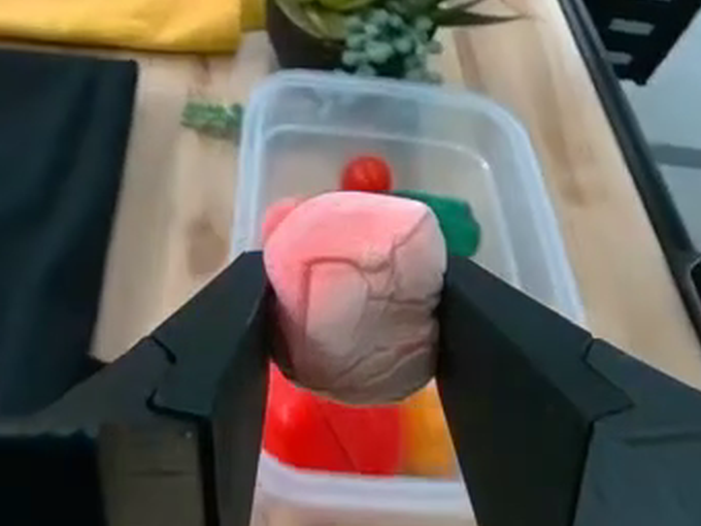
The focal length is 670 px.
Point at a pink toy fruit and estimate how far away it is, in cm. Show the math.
Location: (349, 296)
Edges: (354, 192), (354, 403)
Span in the image = 403 - 192 = 211 px
Real span ~ 3.0 cm
Depth = focal length * real span / span in the image = 670 * 3.0 / 211 = 9.5 cm
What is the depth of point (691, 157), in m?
1.82
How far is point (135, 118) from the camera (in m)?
0.37
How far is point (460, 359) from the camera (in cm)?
8.8
